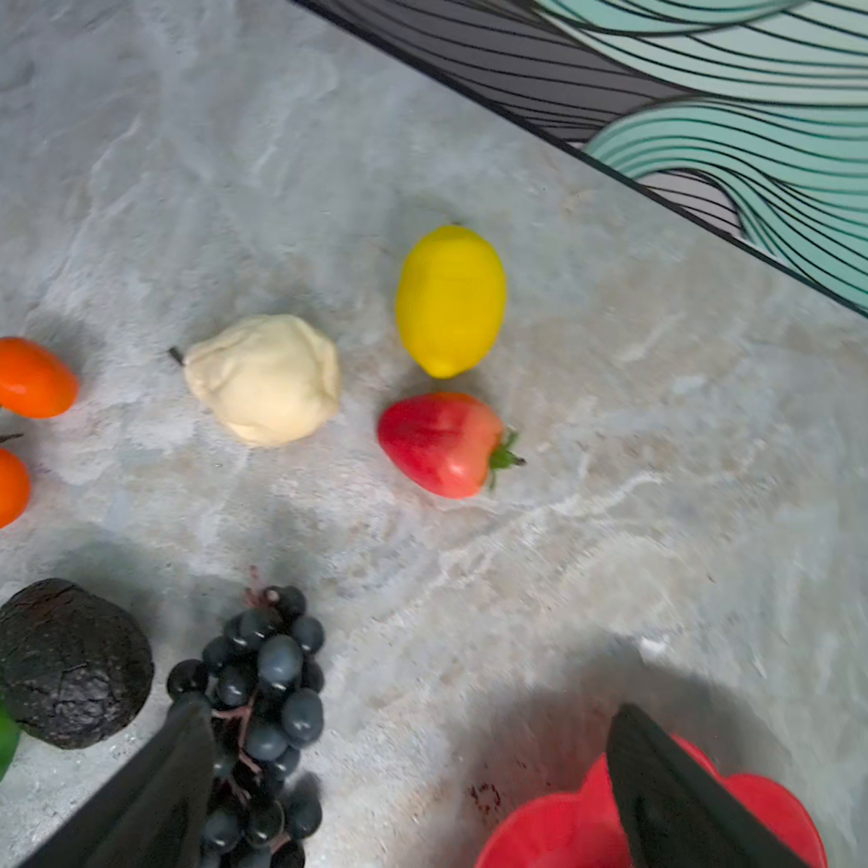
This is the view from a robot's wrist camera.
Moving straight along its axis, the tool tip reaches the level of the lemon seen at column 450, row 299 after 9 inches.
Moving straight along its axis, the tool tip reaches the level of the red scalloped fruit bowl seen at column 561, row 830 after 3 inches.
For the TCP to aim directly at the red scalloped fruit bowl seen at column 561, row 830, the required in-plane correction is 3 inches right and 7 inches down.
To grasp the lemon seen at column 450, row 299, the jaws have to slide right.
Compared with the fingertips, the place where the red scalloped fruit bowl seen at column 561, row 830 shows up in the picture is lower.
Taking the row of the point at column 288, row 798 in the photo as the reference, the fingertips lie above it.
